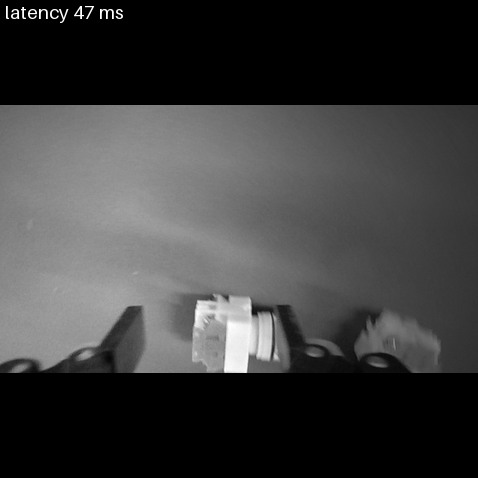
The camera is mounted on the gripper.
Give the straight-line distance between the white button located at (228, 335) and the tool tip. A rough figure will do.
Approximately 3 centimeters.
